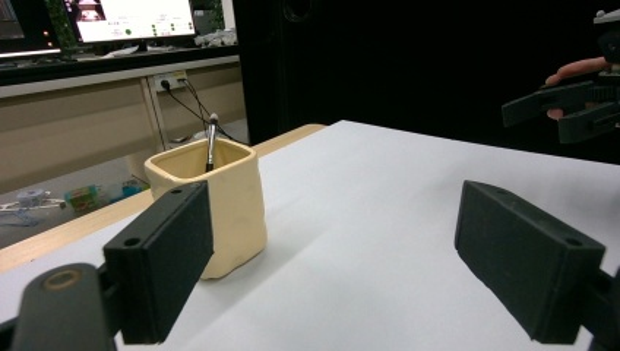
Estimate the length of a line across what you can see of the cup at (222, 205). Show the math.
Physical size ≈ 12.8 cm
Edge pixels: (187, 145), (253, 256)
Apparent size = sqrt((253 - 187)^2 + (256 - 145)^2) = 129 px
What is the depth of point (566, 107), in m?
0.325
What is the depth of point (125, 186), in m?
1.876
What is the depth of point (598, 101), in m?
0.311
